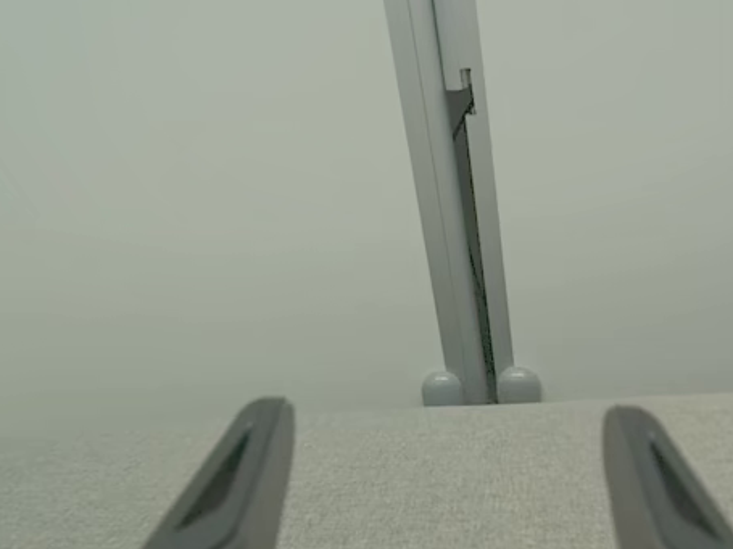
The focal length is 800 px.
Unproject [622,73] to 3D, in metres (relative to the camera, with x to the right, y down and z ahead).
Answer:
(0.191, -0.150, 0.591)

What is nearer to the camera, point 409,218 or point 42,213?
point 409,218

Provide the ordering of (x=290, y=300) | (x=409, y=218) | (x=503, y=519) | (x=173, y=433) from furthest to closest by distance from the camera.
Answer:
(x=290, y=300)
(x=409, y=218)
(x=173, y=433)
(x=503, y=519)

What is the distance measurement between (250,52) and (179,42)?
0.06 m

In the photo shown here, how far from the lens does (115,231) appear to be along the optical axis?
29.56 inches

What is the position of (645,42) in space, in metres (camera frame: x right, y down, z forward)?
(0.204, -0.169, 0.580)

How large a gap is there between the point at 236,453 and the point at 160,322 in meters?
0.71

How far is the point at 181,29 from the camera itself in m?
0.67

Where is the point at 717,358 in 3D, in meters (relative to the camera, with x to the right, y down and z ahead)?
(0.302, 0.070, 0.647)

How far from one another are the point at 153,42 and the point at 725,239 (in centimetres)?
48.4

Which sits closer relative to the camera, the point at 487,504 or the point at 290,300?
the point at 487,504

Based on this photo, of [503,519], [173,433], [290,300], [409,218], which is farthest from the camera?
[290,300]

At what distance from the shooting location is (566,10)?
58.8 centimetres

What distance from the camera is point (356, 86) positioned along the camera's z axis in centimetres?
64.7

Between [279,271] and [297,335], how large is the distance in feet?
0.21

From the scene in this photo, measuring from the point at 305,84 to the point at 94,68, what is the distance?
18.1 centimetres

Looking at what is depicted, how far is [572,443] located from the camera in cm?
36.0

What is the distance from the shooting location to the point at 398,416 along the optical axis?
43.1 cm

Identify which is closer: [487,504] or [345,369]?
[487,504]

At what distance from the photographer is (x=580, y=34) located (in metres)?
0.59

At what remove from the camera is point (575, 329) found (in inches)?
26.48

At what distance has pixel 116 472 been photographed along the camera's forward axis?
0.41 m

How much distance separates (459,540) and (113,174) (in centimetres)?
53.8
